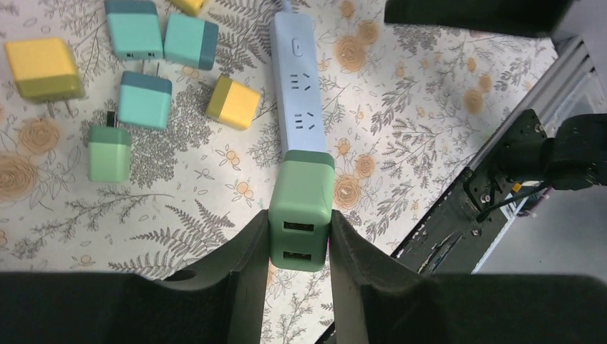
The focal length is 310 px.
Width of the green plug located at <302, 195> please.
2.5 cm
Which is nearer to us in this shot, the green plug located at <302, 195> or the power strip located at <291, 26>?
The green plug
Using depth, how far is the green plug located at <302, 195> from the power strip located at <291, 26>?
25.8 cm
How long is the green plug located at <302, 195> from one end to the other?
5.6 cm
